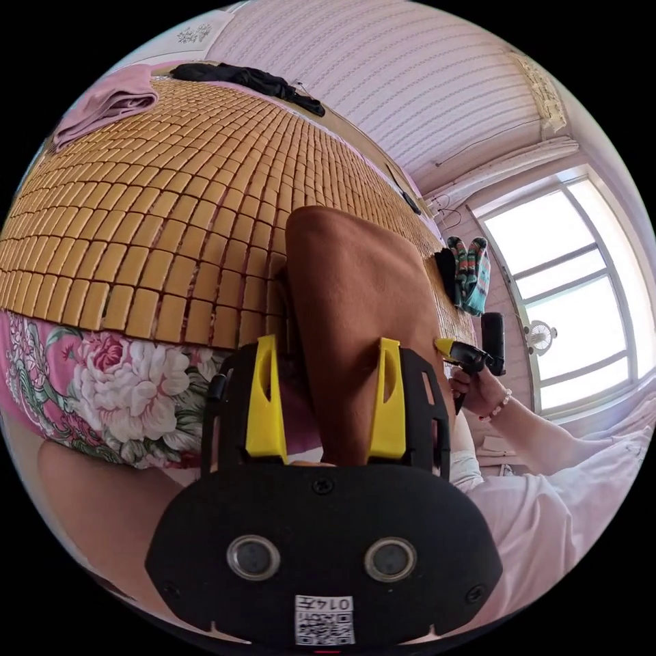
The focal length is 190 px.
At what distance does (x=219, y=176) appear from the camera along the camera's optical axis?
0.147 metres

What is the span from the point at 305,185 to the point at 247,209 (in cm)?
14.3

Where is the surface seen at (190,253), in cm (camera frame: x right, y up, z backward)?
(-11.0, 6.4, -12.1)

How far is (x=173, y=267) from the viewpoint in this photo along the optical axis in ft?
0.361

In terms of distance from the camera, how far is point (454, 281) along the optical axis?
0.596 meters

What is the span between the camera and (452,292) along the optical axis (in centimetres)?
60.8

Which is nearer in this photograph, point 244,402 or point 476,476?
point 244,402

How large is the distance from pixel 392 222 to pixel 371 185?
14.0 centimetres

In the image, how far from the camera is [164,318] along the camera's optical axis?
101 mm

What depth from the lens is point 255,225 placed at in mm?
168

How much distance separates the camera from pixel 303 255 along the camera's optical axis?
13.4 centimetres

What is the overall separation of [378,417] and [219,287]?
14.1 cm

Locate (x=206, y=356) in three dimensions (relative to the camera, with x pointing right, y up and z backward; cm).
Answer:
(-8.7, -1.5, -11.9)

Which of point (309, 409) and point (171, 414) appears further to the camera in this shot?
point (309, 409)

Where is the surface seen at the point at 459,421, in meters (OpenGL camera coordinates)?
(0.298, -0.199, -0.355)

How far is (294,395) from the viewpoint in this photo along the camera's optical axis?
0.155 meters

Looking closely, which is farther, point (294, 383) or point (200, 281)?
point (294, 383)

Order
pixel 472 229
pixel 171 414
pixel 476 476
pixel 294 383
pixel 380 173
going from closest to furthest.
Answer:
pixel 171 414
pixel 294 383
pixel 476 476
pixel 380 173
pixel 472 229

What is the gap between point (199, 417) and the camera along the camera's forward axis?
105 mm

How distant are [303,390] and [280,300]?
0.269 ft

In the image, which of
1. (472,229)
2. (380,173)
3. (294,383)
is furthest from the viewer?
(472,229)

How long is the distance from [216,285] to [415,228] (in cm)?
72.3

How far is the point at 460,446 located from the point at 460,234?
1728 mm
